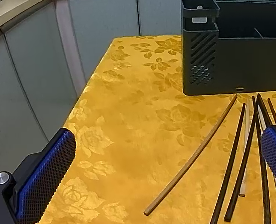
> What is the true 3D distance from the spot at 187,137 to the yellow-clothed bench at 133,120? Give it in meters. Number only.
0.094
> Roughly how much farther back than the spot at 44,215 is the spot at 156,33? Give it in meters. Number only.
0.843
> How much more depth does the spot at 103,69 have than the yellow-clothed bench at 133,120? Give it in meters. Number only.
0.137
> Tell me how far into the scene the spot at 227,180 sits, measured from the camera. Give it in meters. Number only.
0.270
